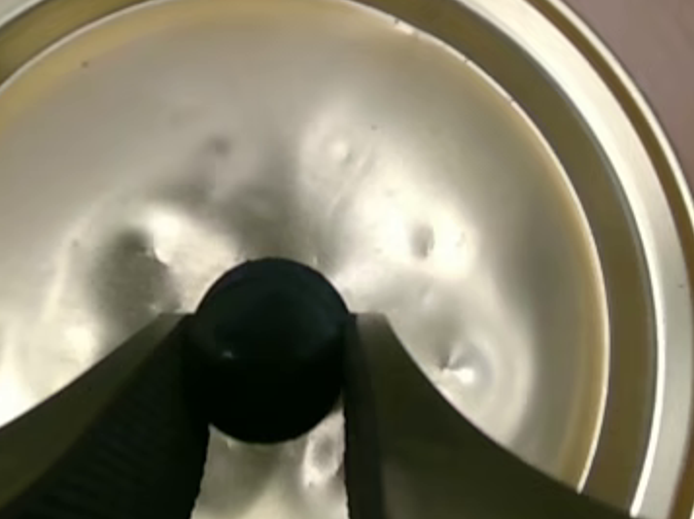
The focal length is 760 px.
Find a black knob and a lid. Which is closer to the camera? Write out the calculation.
Black knob: at (265, 343), depth ≈ 11.6 cm
Lid: at (187, 80), depth ≈ 14.8 cm
Comparison: 11.6 < 14.8
Closer: black knob
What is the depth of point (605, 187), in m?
0.15
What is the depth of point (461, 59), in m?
0.15
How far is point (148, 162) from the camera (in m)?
0.15
